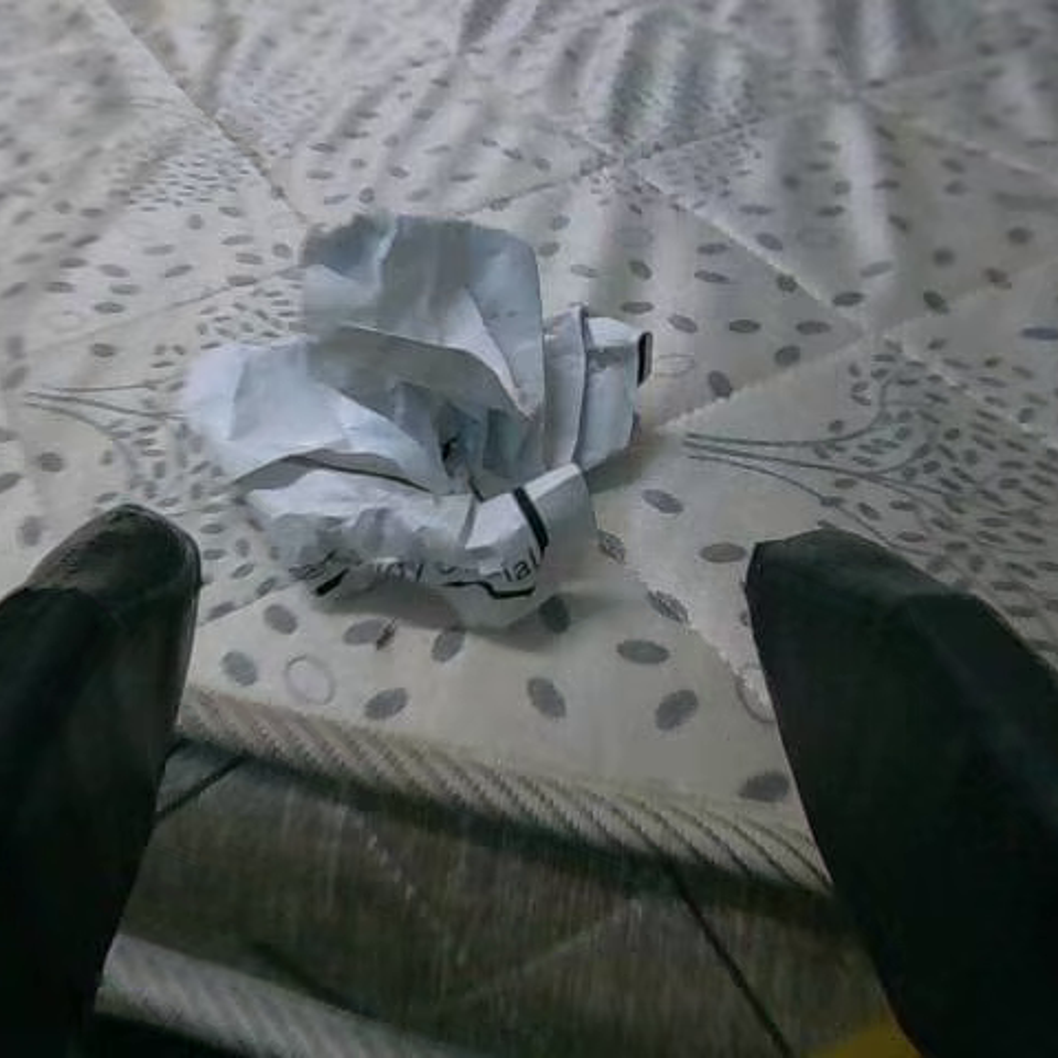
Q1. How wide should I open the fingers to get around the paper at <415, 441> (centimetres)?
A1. 6.3

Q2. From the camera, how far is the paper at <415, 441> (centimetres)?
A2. 16.0

